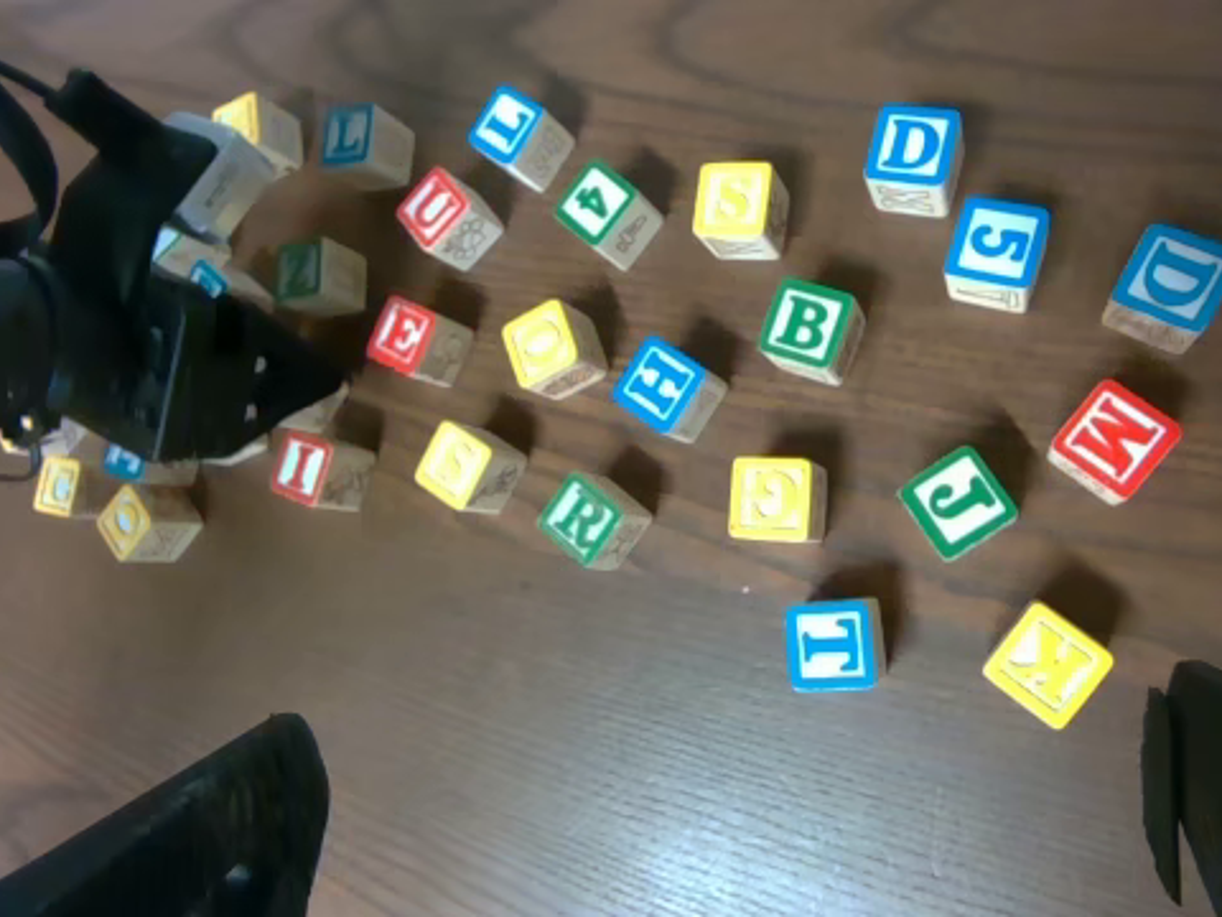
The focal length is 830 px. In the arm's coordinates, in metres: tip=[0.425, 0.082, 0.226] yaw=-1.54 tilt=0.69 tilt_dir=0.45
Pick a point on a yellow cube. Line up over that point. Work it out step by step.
Yellow cube: at (1045, 671)
Going straight down, the gripper lands at: (908, 659)
Error right in the image ≈ 0.046 m
Error up in the image ≈ -0.001 m
Image right, in the arm's axes = (cos(yaw), sin(yaw)) = (cos(-1.54), sin(-1.54)) = (0.031, -1.000)
Image up, in the arm's axes = (-sin(yaw), cos(yaw)) = (1.000, 0.031)
Move = error right × image right + error up × image up = 0.046 × (0.031, -1.000) + (-0.001) × (1.000, 0.031) = (0.000, -0.046) m
Target = tip + move = (0.425, 0.082) + (0.000, -0.046) = (0.425, 0.036) m
Length of the move = √(0.000² + (-0.046)²) = 0.046 m
Lined up before the move (within 0.02 m)? 0.046 ≥ 0.02, so no
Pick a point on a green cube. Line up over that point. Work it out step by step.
Green cube: at (955, 497)
Going straight down, the gripper lands at: (908, 659)
Error right in the image ≈ 0.021 m
Error up in the image ≈ 0.056 m
Image right, in the arm's axes = (cos(yaw), sin(yaw)) = (cos(-1.54), sin(-1.54)) = (0.031, -1.000)
Image up, in the arm's axes = (-sin(yaw), cos(yaw)) = (1.000, 0.031)
Move = error right × image right + error up × image up = 0.021 × (0.031, -1.000) + 0.056 × (1.000, 0.031) = (0.057, -0.019) m
Target = tip + move = (0.425, 0.082) + (0.057, -0.019) = (0.482, 0.063) m
Length of the move = √(0.057² + (-0.019)²) = 0.060 m
Lined up before the move (within 0.02 m)? 0.060 ≥ 0.02, so no
